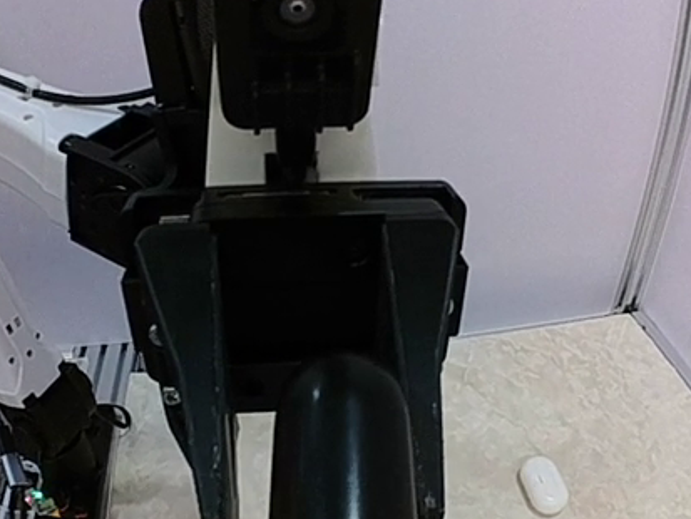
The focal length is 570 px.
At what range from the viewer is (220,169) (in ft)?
0.547

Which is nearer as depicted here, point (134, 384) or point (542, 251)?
point (134, 384)

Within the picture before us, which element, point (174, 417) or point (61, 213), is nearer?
point (174, 417)

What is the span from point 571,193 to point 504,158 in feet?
0.393

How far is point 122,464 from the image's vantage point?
0.556m

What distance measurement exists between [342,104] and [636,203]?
0.741 metres

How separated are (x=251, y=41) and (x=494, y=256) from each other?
26.23 inches

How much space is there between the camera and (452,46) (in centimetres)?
58.3

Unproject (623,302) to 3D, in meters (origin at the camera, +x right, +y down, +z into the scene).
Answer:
(0.434, 0.064, 0.820)

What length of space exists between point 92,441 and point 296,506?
584 mm

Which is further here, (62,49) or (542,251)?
(542,251)

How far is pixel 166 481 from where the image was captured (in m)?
0.540

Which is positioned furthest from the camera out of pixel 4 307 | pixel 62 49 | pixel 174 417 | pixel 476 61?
pixel 476 61

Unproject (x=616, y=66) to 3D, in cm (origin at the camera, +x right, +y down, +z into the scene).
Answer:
(33.4, -23.9, 62.4)

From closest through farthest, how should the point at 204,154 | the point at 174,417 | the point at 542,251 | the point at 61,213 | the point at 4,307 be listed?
the point at 174,417, the point at 204,154, the point at 61,213, the point at 4,307, the point at 542,251

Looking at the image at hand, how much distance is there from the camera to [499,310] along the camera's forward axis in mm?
794

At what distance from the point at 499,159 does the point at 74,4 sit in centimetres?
50.8

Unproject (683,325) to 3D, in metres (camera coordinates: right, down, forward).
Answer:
(0.473, 0.089, 0.701)

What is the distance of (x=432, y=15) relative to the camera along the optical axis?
1.841ft

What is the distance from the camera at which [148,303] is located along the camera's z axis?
126 millimetres

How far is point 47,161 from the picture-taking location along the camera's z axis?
25.6cm

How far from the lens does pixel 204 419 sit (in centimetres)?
10.6

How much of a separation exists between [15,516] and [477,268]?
632 mm
